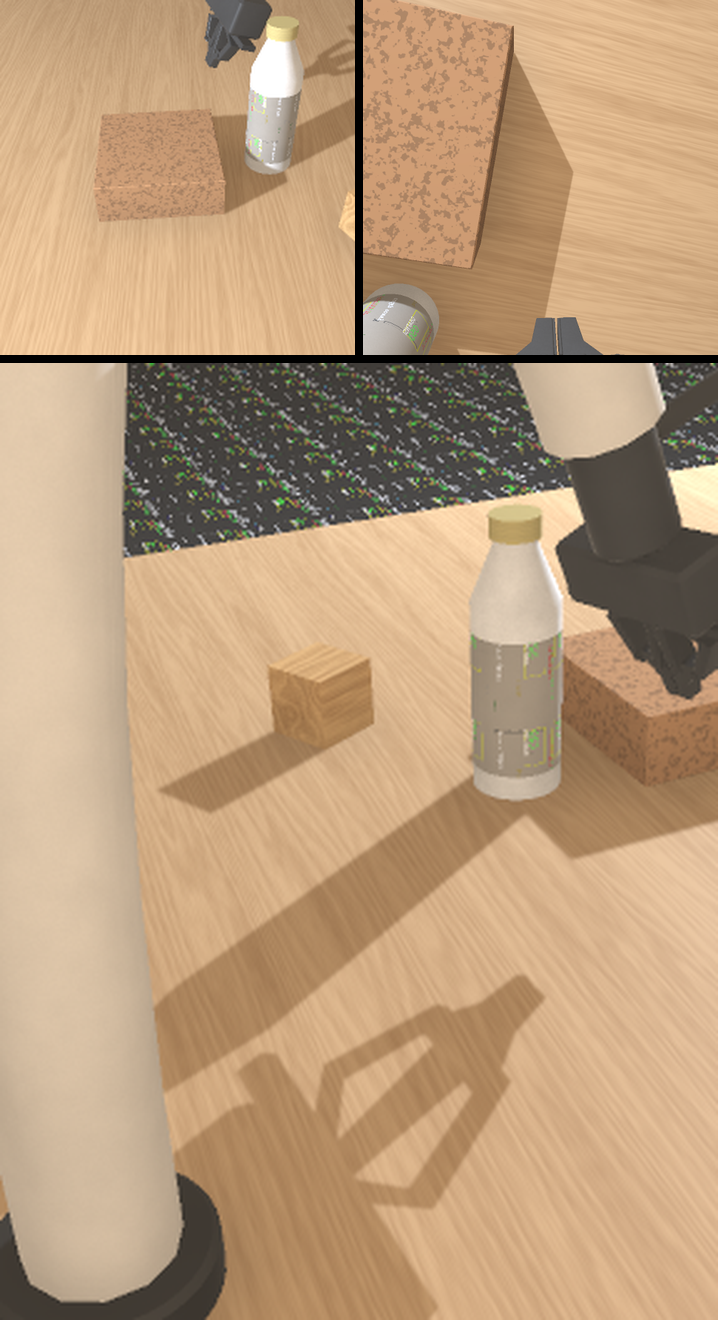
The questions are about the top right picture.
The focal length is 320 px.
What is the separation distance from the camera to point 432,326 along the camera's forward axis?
203 millimetres

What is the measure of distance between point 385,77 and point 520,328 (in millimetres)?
181

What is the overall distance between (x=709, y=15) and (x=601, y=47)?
76 millimetres

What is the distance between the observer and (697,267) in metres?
0.23

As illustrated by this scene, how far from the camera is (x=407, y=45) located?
15.5 cm

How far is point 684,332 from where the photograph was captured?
235 millimetres

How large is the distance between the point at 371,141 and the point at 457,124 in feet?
0.14

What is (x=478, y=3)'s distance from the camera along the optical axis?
0.20 meters

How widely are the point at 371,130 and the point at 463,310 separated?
0.441 feet

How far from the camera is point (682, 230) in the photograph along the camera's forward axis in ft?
0.74

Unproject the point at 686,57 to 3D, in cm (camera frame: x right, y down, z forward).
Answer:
(9.7, -8.0, 21.3)

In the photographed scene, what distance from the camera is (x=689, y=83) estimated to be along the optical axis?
0.21m

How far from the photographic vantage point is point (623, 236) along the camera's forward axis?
0.733 feet

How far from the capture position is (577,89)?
210mm

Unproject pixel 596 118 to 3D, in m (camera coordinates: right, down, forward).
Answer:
(0.037, -0.040, 0.213)

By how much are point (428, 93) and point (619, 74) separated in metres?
0.12

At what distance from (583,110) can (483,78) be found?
77 millimetres

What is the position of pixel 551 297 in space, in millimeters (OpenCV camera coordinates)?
(8, 84, 224)

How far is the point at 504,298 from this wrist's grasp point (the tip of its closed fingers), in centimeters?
9.0
